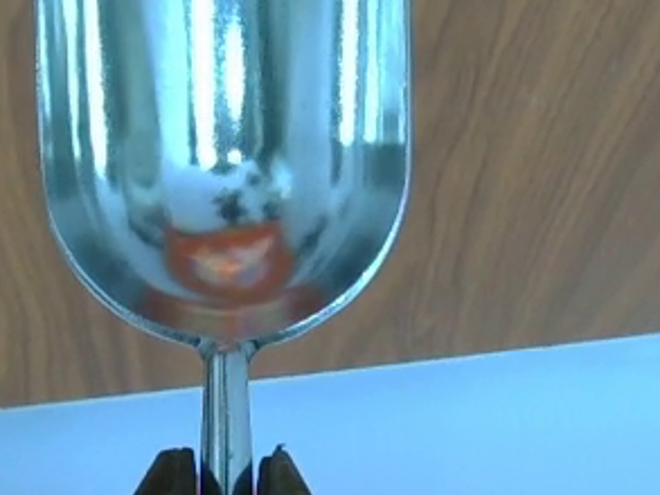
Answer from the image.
how far behind pixel (75, 365), depth-wise, is pixel (643, 313) in millimeters? Roughly is fine.

72 mm

Depth estimate for pixel (658, 102), please. Give it in millimeters. Roughly is fine.

338 mm

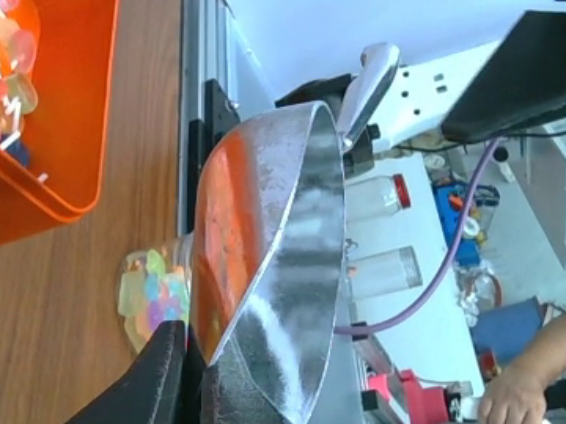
how far behind pixel (5, 398), depth-wise, is pixel (513, 291) in millimeters? Roughly is fine.

2405 mm

Depth estimate for pixel (153, 374), please. Give it in millimeters. Roughly is fine.

103 mm

